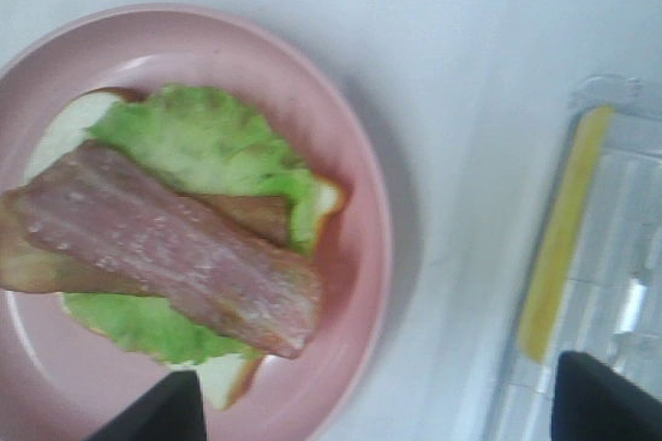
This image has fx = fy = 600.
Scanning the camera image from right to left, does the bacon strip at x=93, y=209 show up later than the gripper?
Yes.
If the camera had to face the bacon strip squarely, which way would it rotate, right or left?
Left.
